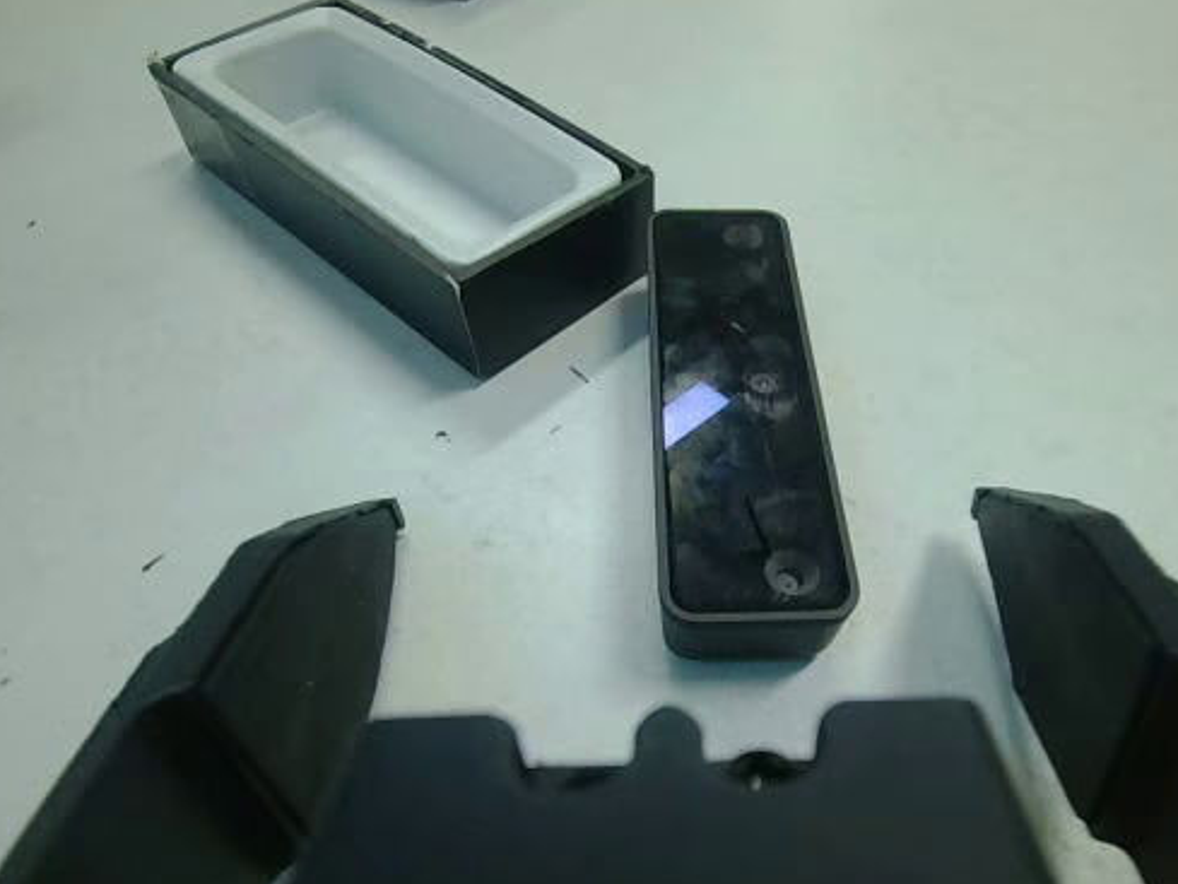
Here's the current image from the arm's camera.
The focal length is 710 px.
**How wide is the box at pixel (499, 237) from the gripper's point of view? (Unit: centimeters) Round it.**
5

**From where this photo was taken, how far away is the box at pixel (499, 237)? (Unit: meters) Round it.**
0.12

